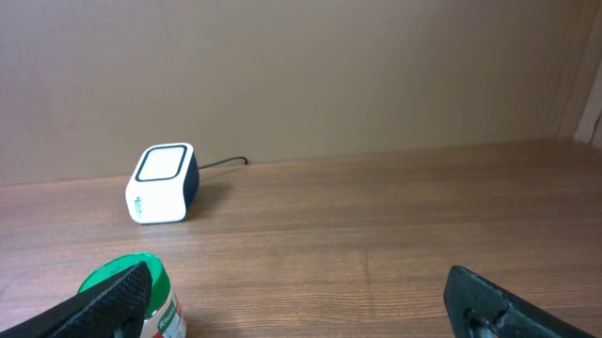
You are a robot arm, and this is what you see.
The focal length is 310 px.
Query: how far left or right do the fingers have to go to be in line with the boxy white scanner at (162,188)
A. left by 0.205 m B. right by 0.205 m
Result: A
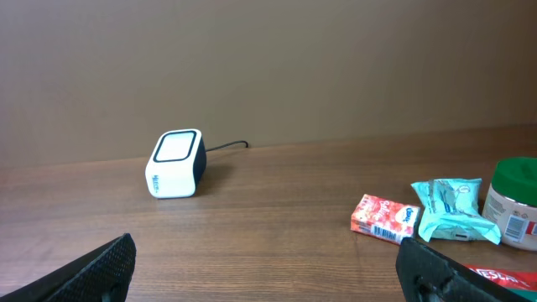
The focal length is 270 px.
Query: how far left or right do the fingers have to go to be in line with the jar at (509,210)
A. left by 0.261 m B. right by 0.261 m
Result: B
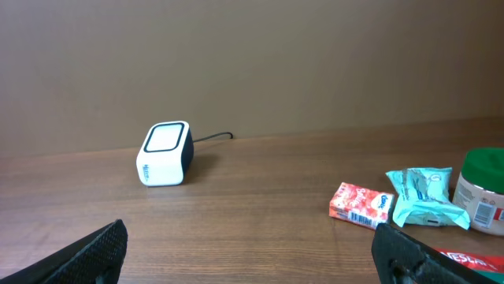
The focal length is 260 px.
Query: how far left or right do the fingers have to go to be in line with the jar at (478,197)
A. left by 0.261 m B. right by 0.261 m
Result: B
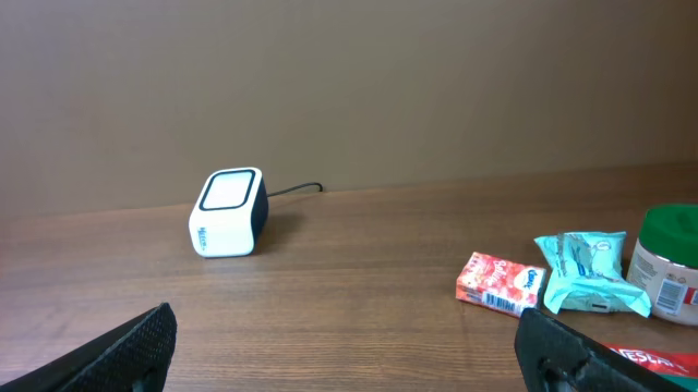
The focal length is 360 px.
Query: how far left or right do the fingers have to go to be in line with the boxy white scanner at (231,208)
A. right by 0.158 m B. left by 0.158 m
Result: B
